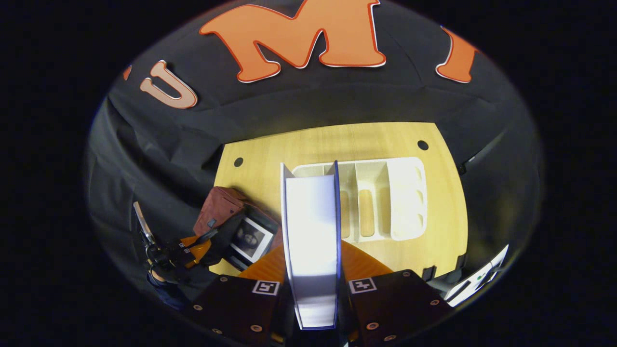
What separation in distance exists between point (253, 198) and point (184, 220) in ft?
2.512

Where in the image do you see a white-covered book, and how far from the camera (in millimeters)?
(312,226), 99 millimeters

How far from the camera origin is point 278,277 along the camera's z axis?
0.264 feet

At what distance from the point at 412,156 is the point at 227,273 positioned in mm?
944

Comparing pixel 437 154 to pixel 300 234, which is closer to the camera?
pixel 300 234

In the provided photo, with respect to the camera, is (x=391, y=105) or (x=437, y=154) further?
(x=437, y=154)

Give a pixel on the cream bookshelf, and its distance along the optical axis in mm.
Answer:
[381, 200], 446 mm

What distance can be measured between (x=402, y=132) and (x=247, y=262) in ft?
2.757

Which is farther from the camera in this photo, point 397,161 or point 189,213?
point 189,213

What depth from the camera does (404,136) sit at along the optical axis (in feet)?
1.738

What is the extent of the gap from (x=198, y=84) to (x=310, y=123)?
0.438 metres

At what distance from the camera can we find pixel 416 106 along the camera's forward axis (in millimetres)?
372

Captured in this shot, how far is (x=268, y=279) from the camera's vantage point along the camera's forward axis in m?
0.076

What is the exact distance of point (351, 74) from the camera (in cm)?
28.5

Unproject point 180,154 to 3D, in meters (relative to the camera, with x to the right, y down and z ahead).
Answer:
(-0.669, -0.136, 0.591)

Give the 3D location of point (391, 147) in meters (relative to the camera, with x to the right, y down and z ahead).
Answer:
(0.318, -0.132, 0.527)

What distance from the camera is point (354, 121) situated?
53.1cm

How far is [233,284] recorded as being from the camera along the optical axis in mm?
60

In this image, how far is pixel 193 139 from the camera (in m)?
0.616
